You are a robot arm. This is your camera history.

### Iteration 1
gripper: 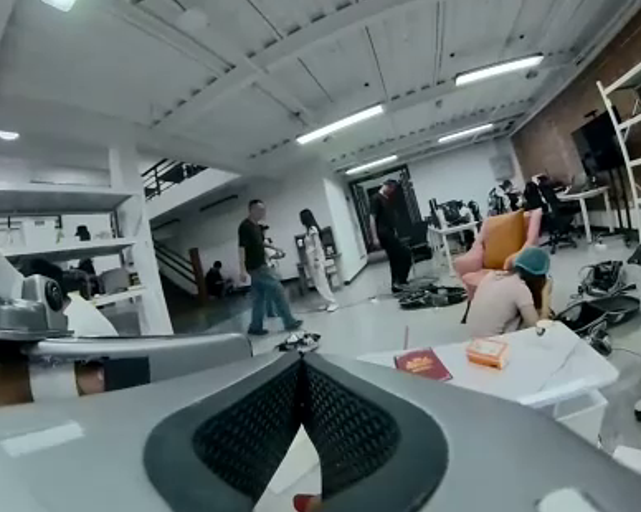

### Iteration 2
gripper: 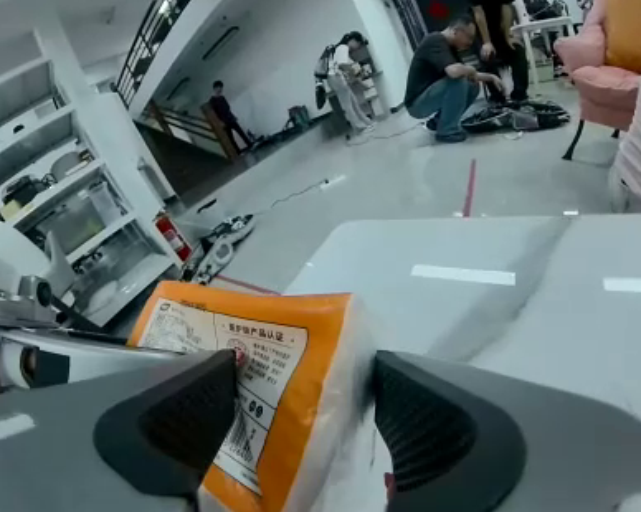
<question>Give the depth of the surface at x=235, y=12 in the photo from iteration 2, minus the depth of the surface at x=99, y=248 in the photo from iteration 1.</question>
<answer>1.56 meters</answer>
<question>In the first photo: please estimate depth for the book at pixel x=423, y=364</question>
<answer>0.95 meters</answer>
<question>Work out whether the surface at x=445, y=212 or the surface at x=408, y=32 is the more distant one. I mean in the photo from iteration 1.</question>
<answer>The surface at x=445, y=212</answer>
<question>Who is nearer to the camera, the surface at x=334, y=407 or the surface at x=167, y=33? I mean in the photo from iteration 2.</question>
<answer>The surface at x=334, y=407</answer>
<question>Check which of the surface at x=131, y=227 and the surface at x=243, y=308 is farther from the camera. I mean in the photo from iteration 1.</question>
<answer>The surface at x=243, y=308</answer>
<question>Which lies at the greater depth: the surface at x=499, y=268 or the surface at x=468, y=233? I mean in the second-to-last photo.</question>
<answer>The surface at x=468, y=233</answer>
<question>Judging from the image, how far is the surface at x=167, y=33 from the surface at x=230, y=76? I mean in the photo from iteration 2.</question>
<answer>1.57 meters</answer>
